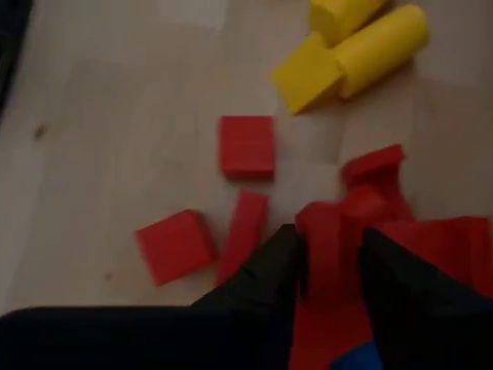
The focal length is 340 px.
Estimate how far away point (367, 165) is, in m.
0.18
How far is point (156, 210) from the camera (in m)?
0.20
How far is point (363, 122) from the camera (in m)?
0.21
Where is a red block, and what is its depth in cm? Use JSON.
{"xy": [176, 245], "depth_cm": 16.3}
